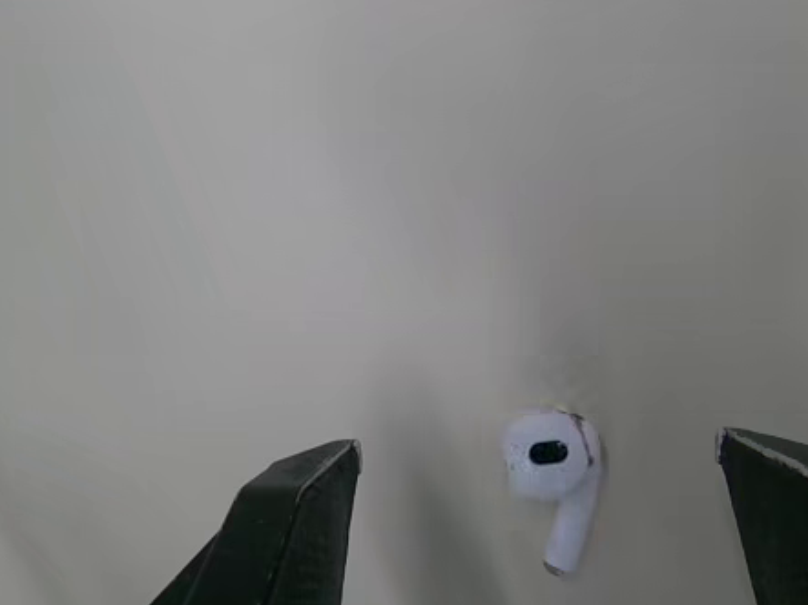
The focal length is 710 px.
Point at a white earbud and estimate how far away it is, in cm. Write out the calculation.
Position in the image: (551, 447)
Opposite edges: (513, 492), (597, 492)
Apparent size = 597 - 513 = 84 px
Real size ≈ 1.5 cm
Distance from the camera = focal length × real size / apparent size = 710 × 1.5 / 84 = 12.7 cm
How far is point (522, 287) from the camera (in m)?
0.115
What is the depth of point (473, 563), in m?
0.128
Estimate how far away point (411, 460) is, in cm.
12.3
